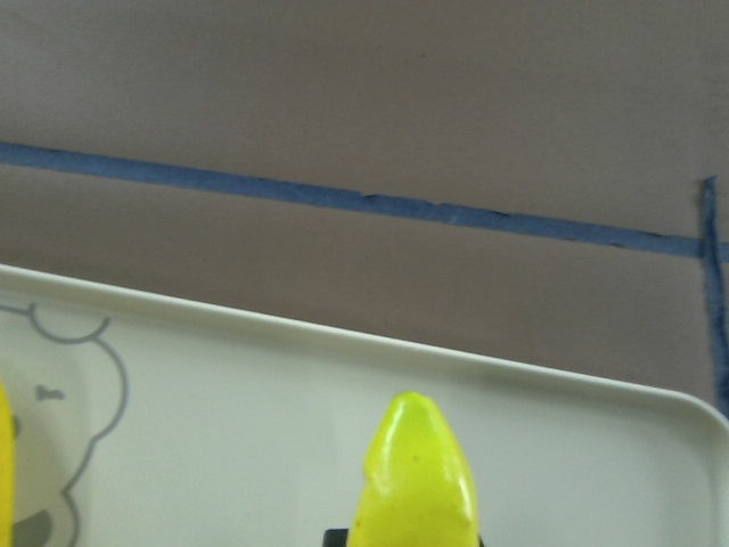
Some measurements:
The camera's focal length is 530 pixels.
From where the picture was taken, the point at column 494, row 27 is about 26.8 centimeters away.
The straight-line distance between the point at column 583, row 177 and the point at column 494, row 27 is 8.9 centimeters.
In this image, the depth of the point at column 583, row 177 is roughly 25.2 centimeters.
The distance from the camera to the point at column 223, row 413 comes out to 20.6 centimeters.
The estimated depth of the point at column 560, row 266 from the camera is 24.0 centimeters.
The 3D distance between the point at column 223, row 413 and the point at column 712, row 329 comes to 21.8 centimeters.
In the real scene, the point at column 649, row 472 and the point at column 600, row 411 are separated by 3.1 centimeters, point to point.
